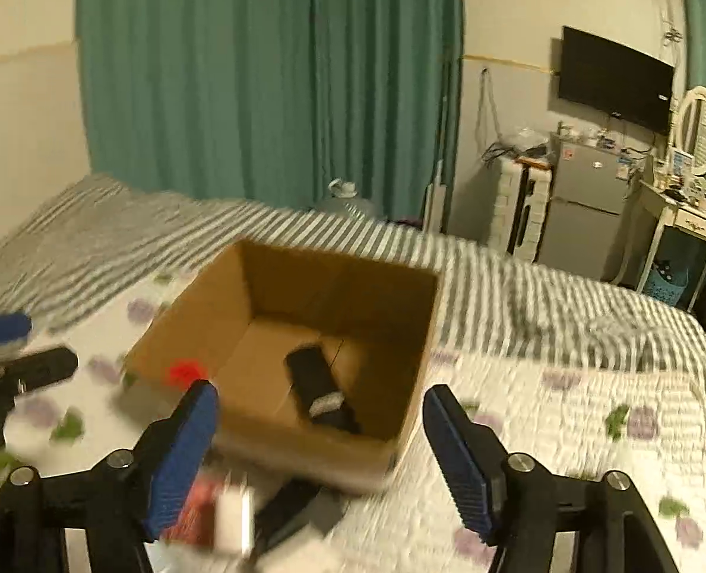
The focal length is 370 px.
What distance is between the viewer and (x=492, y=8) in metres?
1.502

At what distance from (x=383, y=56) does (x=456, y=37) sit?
46.8cm

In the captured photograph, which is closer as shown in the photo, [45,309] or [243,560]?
[243,560]

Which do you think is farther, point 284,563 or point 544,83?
point 544,83

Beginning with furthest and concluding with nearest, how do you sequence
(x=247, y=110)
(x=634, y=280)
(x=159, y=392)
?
(x=634, y=280) → (x=247, y=110) → (x=159, y=392)

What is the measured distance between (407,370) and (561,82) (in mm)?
1983

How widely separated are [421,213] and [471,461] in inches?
91.91

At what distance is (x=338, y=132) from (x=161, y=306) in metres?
2.077

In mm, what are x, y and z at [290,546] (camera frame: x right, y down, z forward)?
(-42, 191, 217)

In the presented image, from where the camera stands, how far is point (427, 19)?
167.9 centimetres

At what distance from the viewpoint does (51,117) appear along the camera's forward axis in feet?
2.132

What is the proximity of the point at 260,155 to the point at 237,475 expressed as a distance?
1733 mm

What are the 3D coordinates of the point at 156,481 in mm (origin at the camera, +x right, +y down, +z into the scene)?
(-45, 46, 67)

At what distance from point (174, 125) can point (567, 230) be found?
6.027 ft

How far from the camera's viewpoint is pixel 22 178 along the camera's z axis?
61.8 centimetres

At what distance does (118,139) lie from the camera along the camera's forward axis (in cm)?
97.7

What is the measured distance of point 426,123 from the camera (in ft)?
6.675

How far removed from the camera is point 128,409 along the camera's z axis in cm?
30.3

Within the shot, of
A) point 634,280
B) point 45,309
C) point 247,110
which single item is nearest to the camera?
point 45,309

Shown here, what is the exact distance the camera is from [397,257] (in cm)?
53.9

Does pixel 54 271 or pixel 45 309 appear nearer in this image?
pixel 45 309

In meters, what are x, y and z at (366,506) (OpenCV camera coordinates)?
(0.014, 0.181, 0.262)

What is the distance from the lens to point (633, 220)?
158.1 centimetres
